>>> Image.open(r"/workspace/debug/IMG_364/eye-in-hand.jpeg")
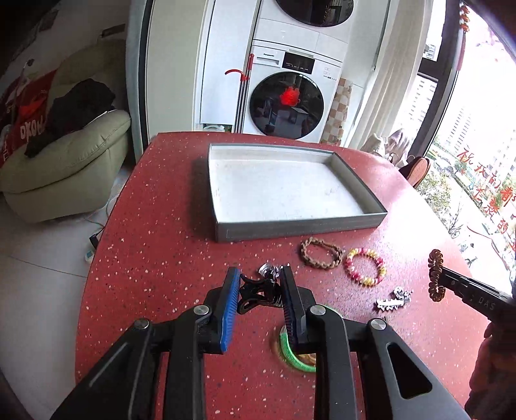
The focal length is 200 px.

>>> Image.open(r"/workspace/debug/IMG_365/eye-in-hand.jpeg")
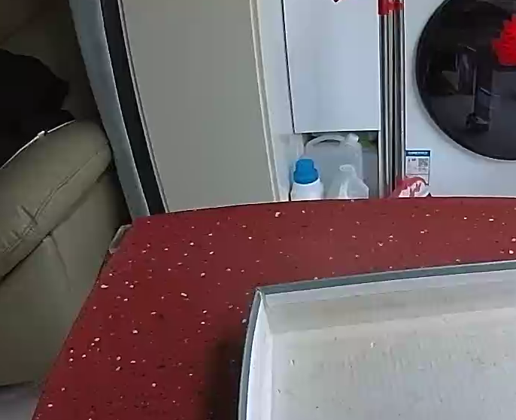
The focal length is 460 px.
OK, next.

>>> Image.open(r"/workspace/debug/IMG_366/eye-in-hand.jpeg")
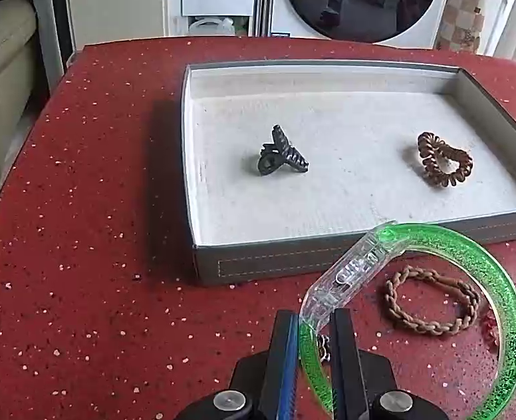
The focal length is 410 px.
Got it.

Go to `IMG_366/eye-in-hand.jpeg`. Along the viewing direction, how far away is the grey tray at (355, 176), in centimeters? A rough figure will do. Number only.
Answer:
30
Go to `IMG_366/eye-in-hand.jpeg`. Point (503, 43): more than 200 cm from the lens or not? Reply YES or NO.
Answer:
NO
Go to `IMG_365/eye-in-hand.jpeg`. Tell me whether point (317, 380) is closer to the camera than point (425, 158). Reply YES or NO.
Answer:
YES
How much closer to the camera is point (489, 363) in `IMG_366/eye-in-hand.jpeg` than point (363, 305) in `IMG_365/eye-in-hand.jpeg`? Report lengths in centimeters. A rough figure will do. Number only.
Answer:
6
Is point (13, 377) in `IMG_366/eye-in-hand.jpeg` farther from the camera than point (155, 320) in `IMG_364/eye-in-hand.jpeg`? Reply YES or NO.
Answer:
YES
